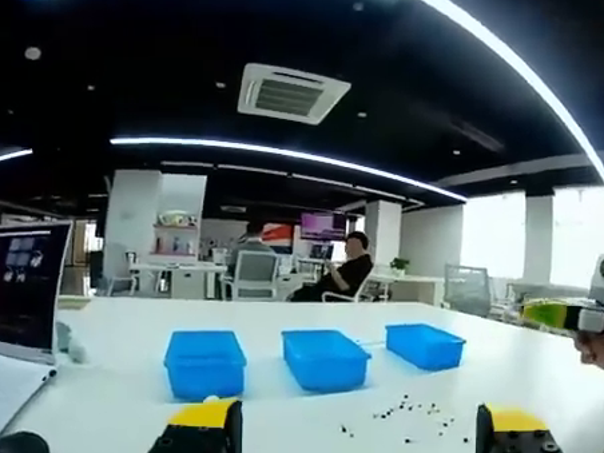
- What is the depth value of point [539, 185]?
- 3327 mm
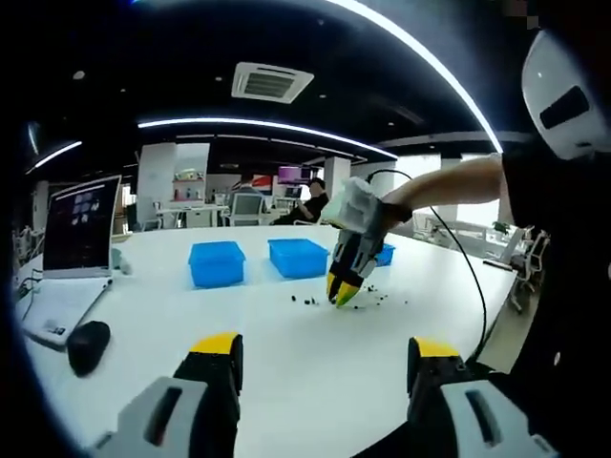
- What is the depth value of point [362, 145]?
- 4137 mm
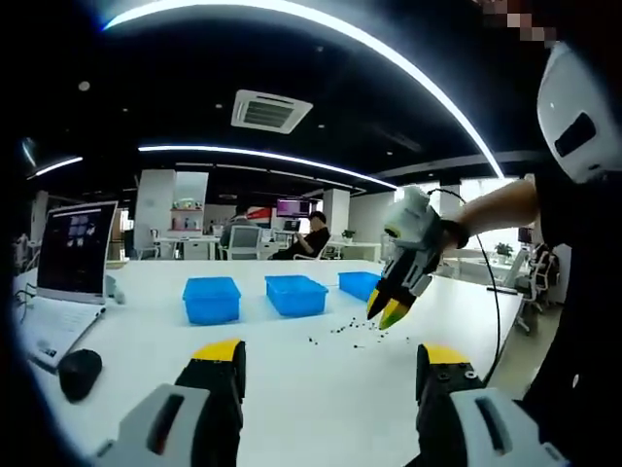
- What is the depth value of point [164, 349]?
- 210 mm
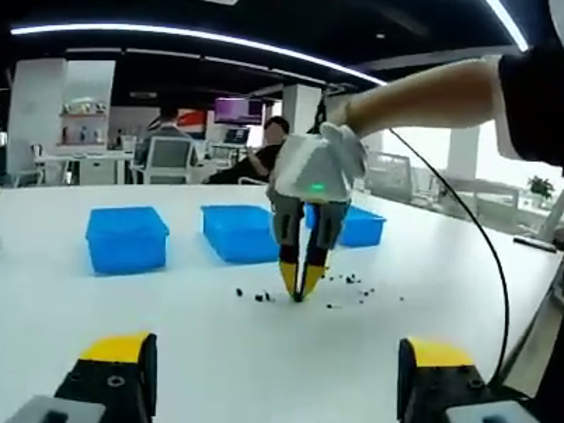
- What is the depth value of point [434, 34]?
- 2753 mm
